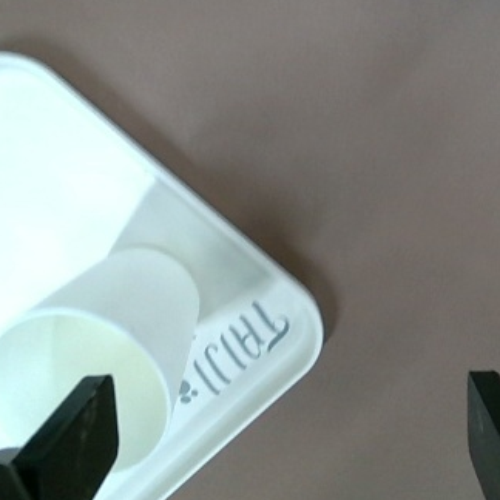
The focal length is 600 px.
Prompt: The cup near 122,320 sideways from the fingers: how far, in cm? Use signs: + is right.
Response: -6.8

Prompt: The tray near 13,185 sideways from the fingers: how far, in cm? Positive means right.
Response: -14.5

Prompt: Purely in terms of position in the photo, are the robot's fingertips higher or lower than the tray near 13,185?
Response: lower

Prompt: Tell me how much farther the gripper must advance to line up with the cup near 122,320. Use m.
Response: 0.062

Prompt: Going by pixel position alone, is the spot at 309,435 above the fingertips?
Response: no

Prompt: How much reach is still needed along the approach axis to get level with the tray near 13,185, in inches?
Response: 5.4

